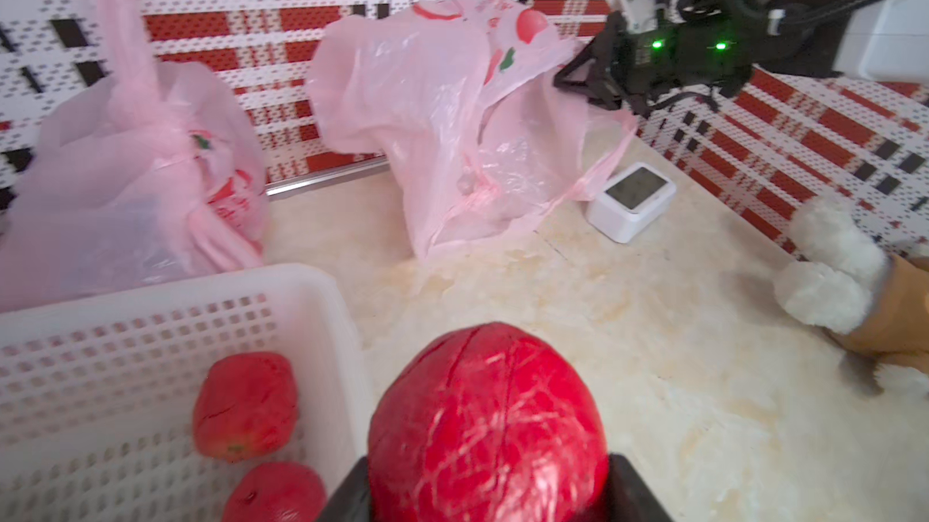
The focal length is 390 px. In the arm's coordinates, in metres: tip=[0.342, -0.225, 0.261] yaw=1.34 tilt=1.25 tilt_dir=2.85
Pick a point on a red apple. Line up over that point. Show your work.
Red apple: pixel (482, 407)
Where the gripper would land: (486, 477)
Gap right in the image ~ -0.006 m
Gap up in the image ~ 0.003 m
Image right, in the arm's axes = (cos(yaw), sin(yaw)) = (cos(1.34), sin(1.34)) = (0.229, 0.973)
Image up, in the arm's axes = (-sin(yaw), cos(yaw)) = (-0.973, 0.229)
Move = gap right * image right + gap up * image up = -0.006 * (0.229, 0.973) + 0.003 * (-0.973, 0.229) = (-0.004, -0.005) m
Target = tip + move = (0.342, -0.225) + (-0.004, -0.005) = (0.338, -0.230) m
Distance to move = sqrt((-0.004)**2 + (-0.005)**2) = 0.006 m
Lined up already (within 0.02 m)? 0.006 < 0.02, so yes
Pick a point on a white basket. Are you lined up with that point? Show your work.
White basket: pixel (139, 301)
Where the gripper would land: (486, 477)
Gap right in the image ~ -0.211 m
Gap up in the image ~ 0.133 m
Image right, in the arm's axes = (cos(yaw), sin(yaw)) = (cos(1.34), sin(1.34)) = (0.229, 0.973)
Image up, in the arm's axes = (-sin(yaw), cos(yaw)) = (-0.973, 0.229)
Move = gap right * image right + gap up * image up = -0.211 * (0.229, 0.973) + 0.133 * (-0.973, 0.229) = (-0.178, -0.175) m
Target = tip + move = (0.342, -0.225) + (-0.178, -0.175) = (0.164, -0.400) m
Distance to move = sqrt((-0.178)**2 + (-0.175)**2) = 0.250 m
Lined up (within 0.02 m)? 0.250 >= 0.02, so no
